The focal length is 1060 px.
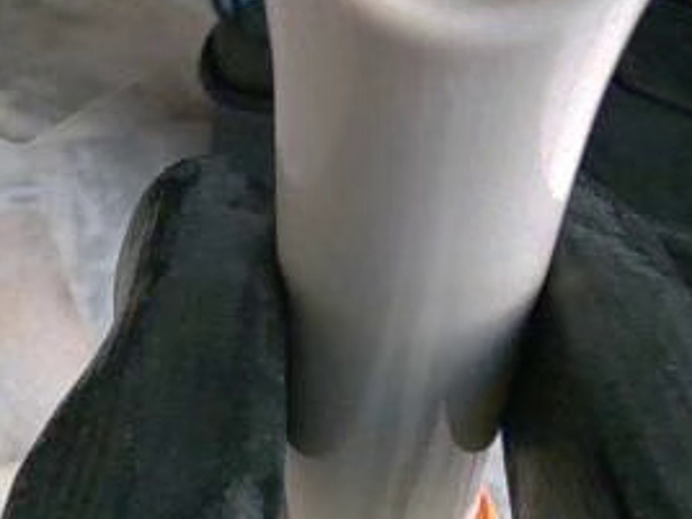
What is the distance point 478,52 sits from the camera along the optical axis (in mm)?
60

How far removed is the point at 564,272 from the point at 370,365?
0.016 meters

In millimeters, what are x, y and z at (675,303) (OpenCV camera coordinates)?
(24, 3, 79)

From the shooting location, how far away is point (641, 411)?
0.221 feet

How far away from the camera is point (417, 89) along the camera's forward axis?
0.062 metres

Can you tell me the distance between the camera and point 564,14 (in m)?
0.061

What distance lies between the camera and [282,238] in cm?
8.0

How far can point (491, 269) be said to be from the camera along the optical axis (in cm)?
7.4

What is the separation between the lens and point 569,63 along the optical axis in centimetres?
6.3

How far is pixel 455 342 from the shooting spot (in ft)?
0.259

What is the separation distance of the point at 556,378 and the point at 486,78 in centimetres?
2.5

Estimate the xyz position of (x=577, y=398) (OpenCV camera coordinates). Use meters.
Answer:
(0.015, 0.009, 0.072)

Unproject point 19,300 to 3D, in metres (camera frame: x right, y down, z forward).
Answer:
(-0.317, 0.039, 1.026)

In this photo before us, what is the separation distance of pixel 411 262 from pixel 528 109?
0.014 metres

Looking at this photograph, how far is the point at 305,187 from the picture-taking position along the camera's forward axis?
0.072 meters
